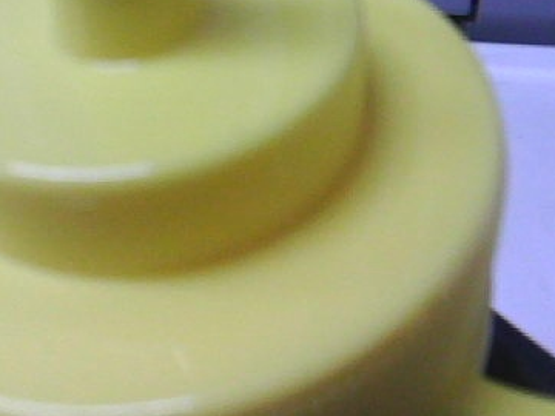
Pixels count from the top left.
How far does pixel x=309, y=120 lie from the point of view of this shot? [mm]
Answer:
About 60 millimetres.
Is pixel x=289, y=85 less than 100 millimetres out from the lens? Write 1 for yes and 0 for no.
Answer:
1
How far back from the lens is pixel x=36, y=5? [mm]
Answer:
About 68 millimetres.
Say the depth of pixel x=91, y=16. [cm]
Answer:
About 6.1 centimetres.
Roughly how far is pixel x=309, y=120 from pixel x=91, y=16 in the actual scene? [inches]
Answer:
About 0.8 inches.
